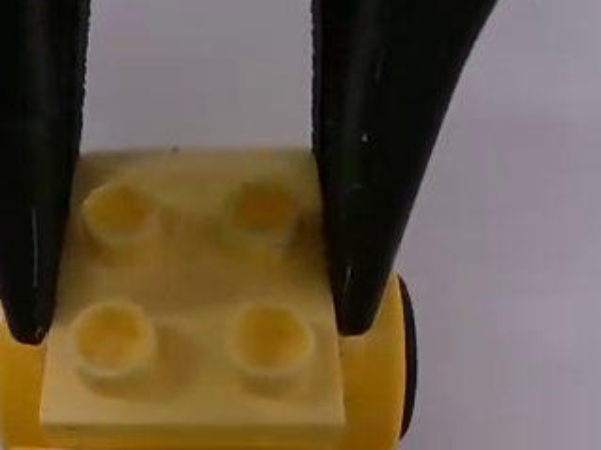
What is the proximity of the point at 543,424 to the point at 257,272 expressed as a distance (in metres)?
0.07

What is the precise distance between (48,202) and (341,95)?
0.103 ft

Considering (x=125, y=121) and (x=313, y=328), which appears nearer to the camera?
(x=313, y=328)

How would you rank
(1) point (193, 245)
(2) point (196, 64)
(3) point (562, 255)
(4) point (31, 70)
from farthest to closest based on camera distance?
(2) point (196, 64)
(3) point (562, 255)
(1) point (193, 245)
(4) point (31, 70)

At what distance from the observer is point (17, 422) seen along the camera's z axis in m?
0.09

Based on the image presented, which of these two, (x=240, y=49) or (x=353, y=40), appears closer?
(x=353, y=40)

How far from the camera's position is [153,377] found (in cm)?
7.7

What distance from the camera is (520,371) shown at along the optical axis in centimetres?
13.4

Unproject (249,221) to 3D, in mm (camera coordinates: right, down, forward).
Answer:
(-6, 0, 88)

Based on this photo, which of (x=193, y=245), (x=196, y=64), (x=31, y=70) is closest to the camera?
(x=31, y=70)

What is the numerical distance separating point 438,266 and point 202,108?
2.39 inches

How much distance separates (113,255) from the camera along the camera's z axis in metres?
0.08

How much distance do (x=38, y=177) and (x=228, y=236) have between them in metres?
0.02

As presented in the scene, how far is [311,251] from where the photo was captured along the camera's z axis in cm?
8.8

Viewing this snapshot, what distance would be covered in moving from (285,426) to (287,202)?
1.07 inches

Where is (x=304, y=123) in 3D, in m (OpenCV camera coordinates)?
(0.000, -0.022, 0.164)

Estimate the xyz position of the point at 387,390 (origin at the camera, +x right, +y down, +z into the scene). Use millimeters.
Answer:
(11, 21, 97)

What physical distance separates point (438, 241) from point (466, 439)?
0.132 feet

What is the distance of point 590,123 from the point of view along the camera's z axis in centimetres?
17.4

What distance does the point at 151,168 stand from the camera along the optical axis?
91 millimetres

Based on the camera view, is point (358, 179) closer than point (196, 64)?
Yes

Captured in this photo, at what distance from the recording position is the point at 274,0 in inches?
7.42

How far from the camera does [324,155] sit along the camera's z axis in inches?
3.45
